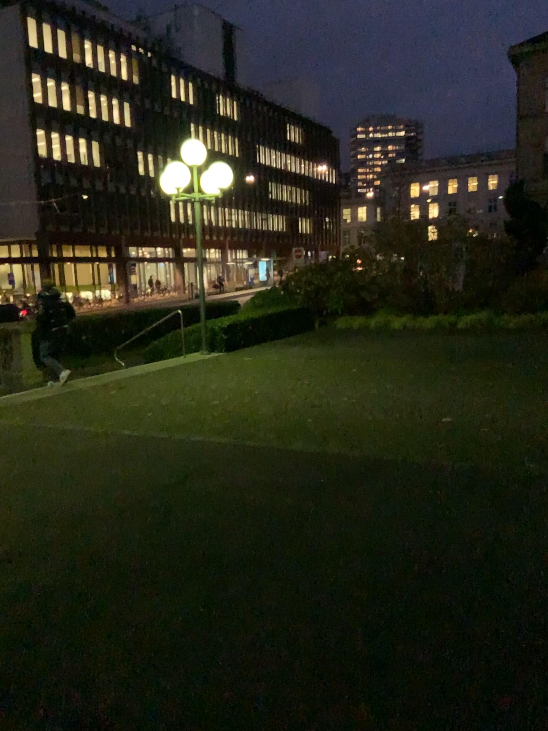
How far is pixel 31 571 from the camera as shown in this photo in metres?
3.39

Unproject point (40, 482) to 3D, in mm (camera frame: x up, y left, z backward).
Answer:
(-1000, 1861, -4867)

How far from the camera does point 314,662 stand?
2.48 metres

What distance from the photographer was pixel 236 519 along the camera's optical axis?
155 inches

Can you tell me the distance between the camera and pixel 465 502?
13.1ft

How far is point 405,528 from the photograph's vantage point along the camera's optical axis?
3688mm

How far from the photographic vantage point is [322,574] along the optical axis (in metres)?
3.19

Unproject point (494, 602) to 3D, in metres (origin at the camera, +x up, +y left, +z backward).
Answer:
(-1.15, -1.04, -2.86)

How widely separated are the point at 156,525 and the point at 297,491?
1048 millimetres

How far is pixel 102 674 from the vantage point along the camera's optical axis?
2.47m

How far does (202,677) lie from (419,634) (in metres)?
0.94

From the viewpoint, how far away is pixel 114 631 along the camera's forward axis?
277 cm

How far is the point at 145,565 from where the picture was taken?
3373 mm

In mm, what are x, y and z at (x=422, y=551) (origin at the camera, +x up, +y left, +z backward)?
(-1079, -834, -3393)
